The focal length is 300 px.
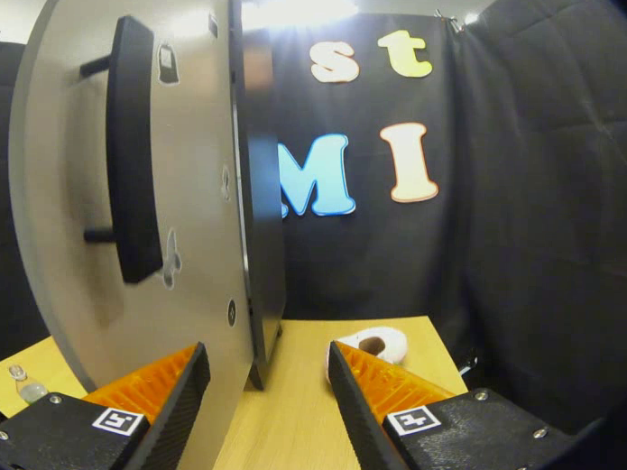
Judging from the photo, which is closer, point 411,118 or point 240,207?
point 240,207

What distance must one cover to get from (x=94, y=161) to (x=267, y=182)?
1.486 feet

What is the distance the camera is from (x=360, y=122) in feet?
2.911

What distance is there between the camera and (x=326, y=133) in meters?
0.897

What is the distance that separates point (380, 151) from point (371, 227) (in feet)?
0.921

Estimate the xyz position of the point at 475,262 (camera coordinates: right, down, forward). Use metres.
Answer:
(0.522, 0.107, 0.813)

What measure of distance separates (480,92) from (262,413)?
119.1 centimetres

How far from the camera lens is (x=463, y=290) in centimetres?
87.2

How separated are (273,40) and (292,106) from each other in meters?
0.425

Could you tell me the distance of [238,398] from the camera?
1.224ft

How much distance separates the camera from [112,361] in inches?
4.79

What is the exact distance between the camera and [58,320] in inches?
3.46

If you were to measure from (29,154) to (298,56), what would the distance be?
3.738 ft

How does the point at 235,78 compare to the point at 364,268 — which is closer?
the point at 235,78

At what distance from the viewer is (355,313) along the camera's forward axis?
0.897 meters

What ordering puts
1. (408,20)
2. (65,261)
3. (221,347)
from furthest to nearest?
1. (408,20)
2. (221,347)
3. (65,261)

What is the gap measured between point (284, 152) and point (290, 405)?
2.653ft

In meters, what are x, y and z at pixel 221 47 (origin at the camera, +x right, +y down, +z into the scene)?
(-0.122, -0.309, 0.317)

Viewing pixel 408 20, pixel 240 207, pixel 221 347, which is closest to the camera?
pixel 221 347

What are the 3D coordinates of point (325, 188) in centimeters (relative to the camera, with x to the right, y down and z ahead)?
(3.8, -16.5, 88.7)

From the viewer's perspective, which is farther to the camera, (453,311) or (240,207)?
(453,311)

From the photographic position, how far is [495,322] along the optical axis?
2.333 feet

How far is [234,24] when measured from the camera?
34.2cm
